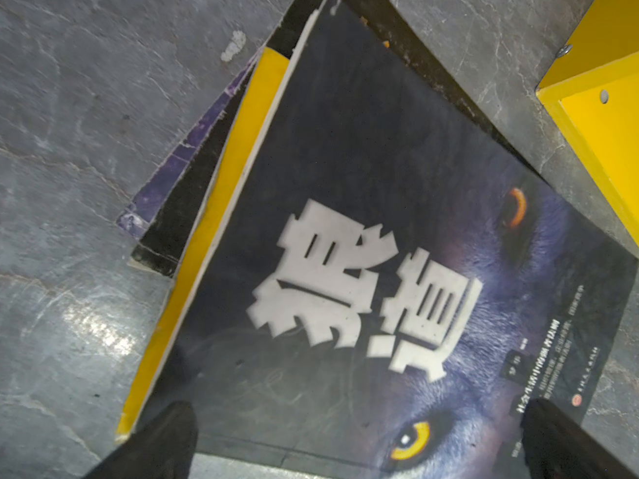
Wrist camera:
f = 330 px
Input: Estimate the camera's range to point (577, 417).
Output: 16.9cm
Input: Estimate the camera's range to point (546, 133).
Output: 22.4cm
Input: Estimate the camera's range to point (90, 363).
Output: 16.3cm
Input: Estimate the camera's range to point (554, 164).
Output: 22.8cm
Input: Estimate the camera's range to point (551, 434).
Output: 7.1cm
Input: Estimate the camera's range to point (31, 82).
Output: 14.9cm
